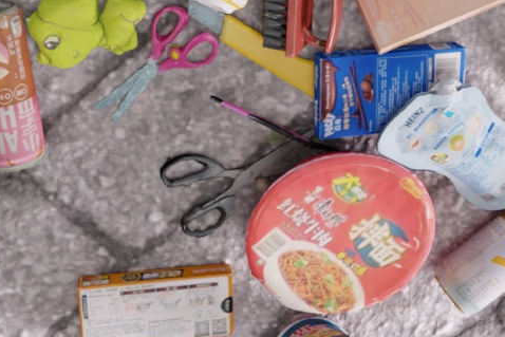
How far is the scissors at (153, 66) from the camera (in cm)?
92.2
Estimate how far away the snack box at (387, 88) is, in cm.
98.0
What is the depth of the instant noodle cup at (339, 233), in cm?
98.7
